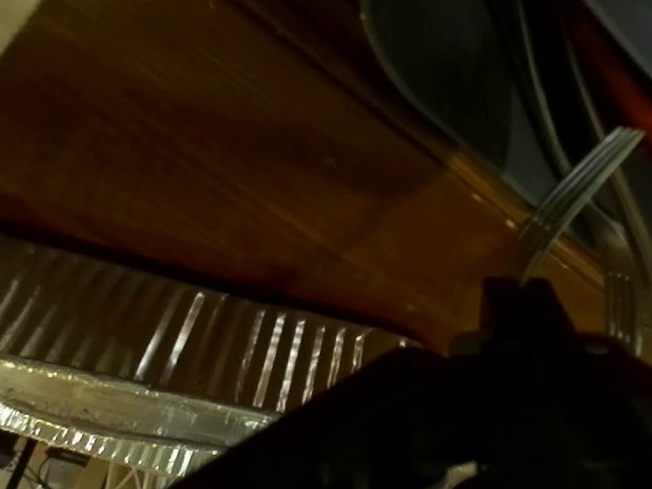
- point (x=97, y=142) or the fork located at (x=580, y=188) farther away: point (x=97, y=142)
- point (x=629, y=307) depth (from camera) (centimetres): 19
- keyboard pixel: No keyboard visible
